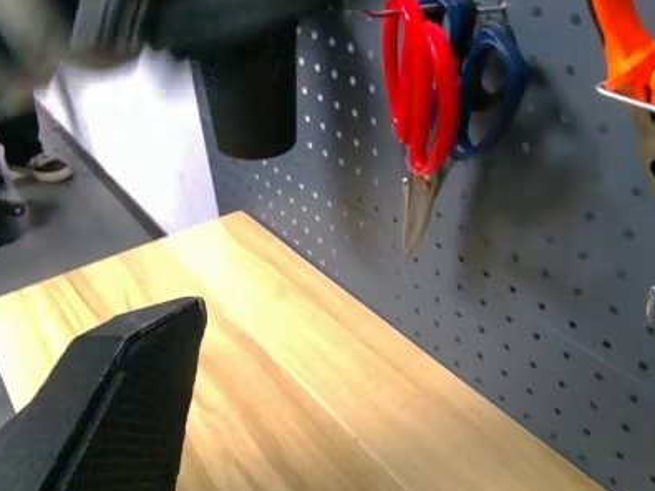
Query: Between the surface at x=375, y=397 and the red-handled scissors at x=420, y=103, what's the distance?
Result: roughly 23.9 centimetres
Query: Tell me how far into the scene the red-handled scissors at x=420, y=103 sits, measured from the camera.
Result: It's about 34.5 centimetres away.
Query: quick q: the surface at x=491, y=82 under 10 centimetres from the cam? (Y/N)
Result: N
